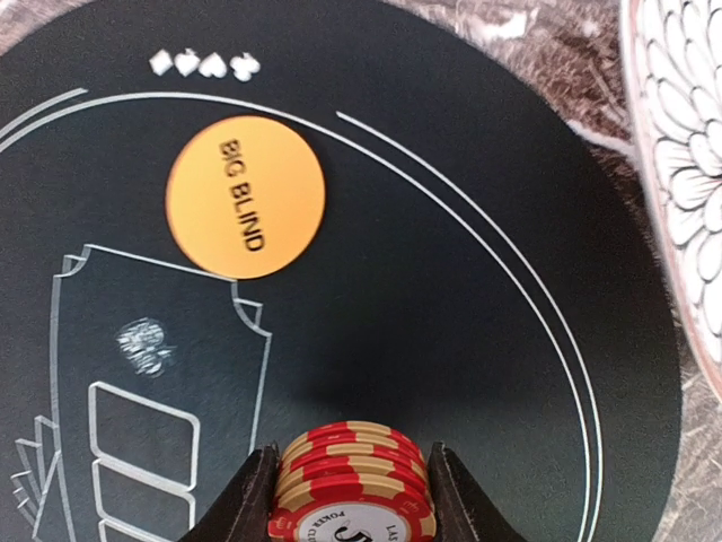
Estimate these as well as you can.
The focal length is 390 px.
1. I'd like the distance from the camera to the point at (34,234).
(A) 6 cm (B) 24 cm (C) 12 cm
(C)
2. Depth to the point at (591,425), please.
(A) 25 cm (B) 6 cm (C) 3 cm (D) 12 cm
(D)
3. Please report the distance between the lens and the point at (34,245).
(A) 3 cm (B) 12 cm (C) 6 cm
(B)
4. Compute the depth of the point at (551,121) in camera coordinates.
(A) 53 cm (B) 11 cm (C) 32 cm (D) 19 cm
(B)
